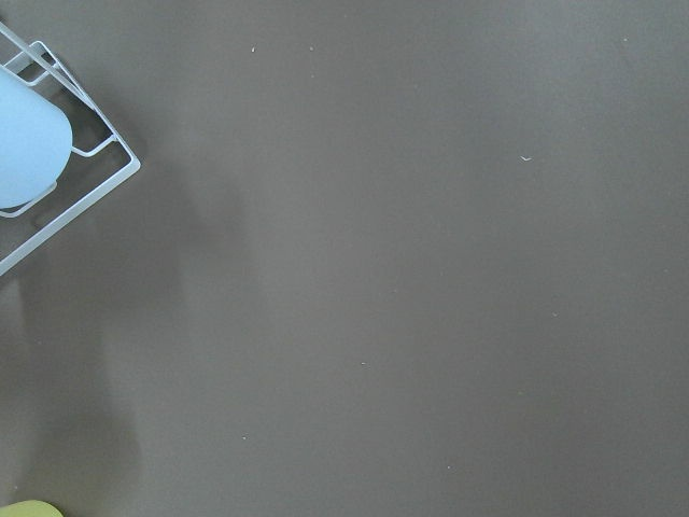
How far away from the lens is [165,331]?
0.372 m

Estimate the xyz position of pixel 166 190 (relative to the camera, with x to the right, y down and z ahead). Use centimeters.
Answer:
(-13.8, -5.5, 38.7)

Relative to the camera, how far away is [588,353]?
36.8cm

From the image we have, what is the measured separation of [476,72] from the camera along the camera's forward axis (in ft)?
1.307

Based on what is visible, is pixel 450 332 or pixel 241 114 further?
pixel 241 114

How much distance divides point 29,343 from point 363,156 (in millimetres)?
287

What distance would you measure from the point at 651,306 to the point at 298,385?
0.268 metres

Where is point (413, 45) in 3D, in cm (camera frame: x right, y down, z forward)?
(5.5, -17.3, 40.2)

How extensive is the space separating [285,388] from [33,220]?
232 millimetres

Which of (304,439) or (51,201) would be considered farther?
(51,201)

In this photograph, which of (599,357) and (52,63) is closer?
(599,357)

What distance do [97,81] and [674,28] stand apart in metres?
0.467

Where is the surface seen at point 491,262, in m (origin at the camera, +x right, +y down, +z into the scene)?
(0.110, 0.001, 0.378)

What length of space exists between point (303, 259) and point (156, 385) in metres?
0.141

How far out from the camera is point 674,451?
14.07 inches

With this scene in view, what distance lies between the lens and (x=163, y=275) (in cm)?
37.8

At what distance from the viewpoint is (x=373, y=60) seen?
0.400 metres

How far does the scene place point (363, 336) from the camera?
1.216 ft

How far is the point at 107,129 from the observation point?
39.2 cm

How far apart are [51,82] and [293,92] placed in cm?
19.3

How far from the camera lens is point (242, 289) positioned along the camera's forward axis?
1.234 feet
